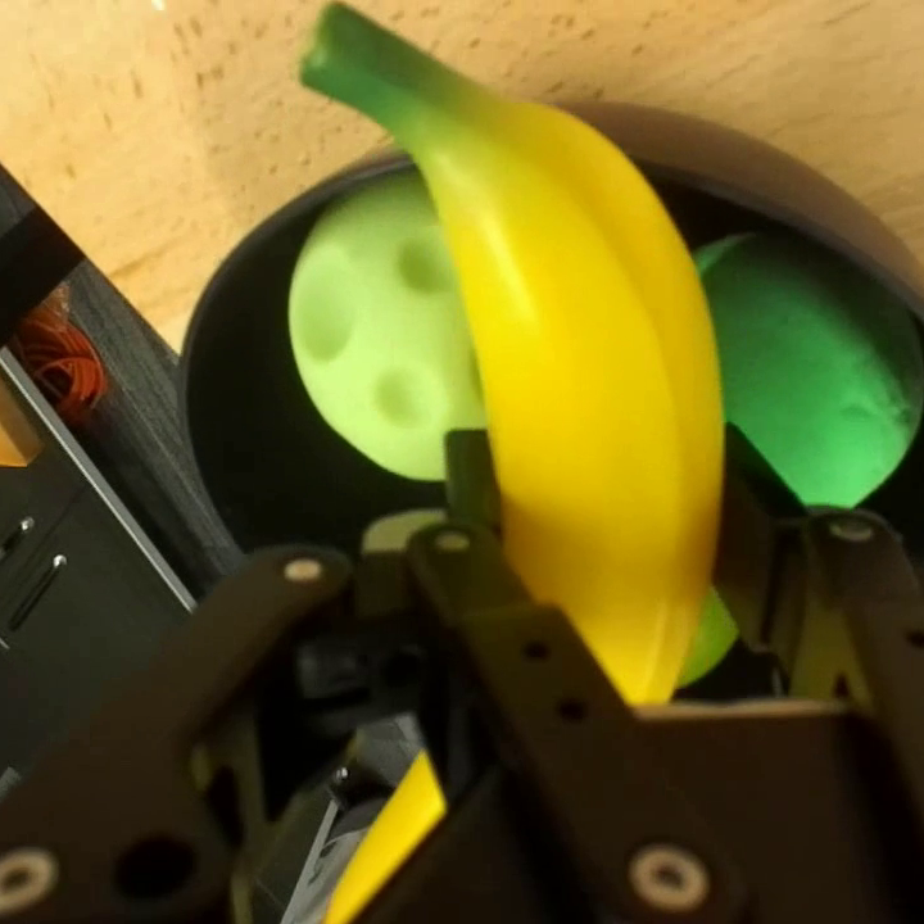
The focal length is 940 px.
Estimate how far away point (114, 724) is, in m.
0.089
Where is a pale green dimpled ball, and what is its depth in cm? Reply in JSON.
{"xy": [365, 252], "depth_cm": 16.1}
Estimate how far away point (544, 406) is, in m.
0.133
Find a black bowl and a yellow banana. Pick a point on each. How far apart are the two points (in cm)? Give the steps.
Black bowl: at (297, 489), depth ≈ 23.5 cm
Yellow banana: at (581, 293), depth ≈ 12.8 cm
Difference across the image ≈ 6.4 cm
Depth difference = 23.5 − 12.8 = 10.7 cm
Distance = √(difference across the image² + depth difference²) = √(6.4² + 10.7²) = 12.5 cm
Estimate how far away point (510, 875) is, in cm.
7.5
